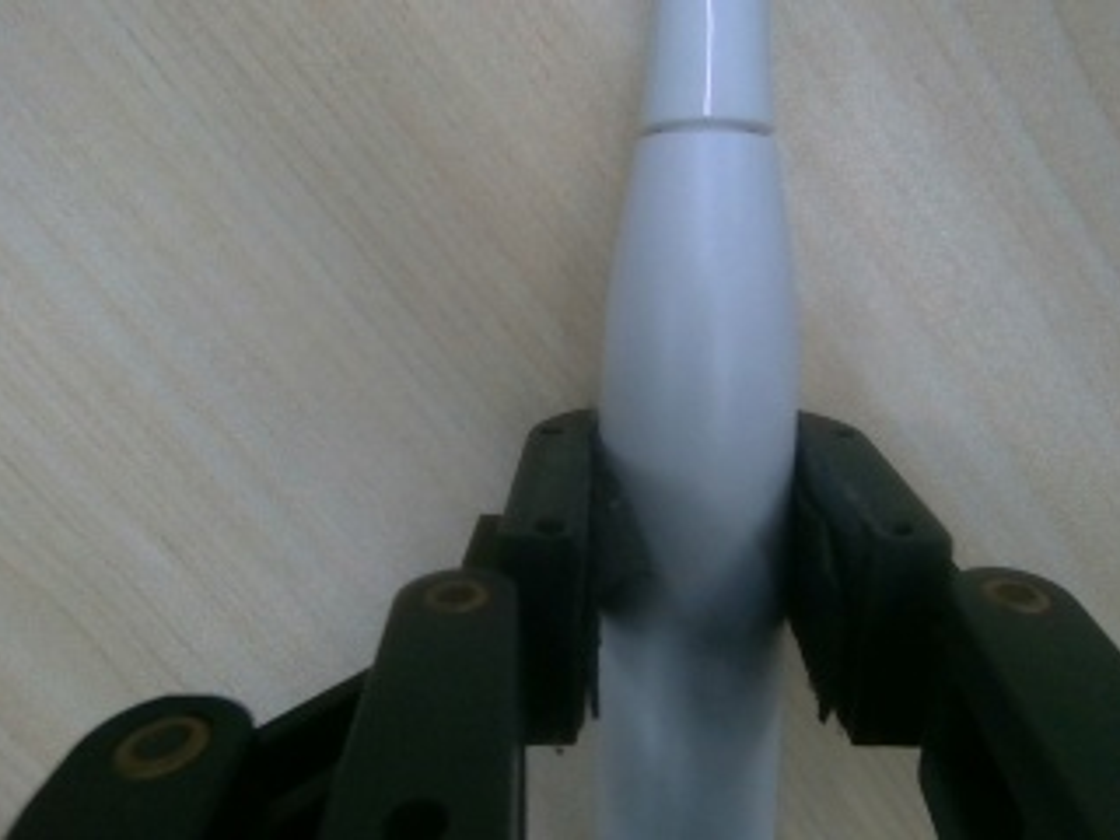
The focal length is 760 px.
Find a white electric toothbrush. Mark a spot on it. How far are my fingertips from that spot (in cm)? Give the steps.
Where the fingertips would meet: at (678, 463), depth ≈ 11.2 cm
White electric toothbrush: at (701, 351), depth ≈ 8.0 cm
Ahead = object depth − fingertip depth = 8.0 − 11.2 = -3.2 cm
Right of the fingertips ≈ 0.0 cm
Down from the fingertips ≈ -1.4 cm
Straight-line distance = √(ahead² + right² + down²) = √((-3.2)² + 0.0² + (-1.4)²) = 3.5 cm
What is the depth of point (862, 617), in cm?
7.3
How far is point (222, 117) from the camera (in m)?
0.105
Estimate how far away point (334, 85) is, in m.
0.104
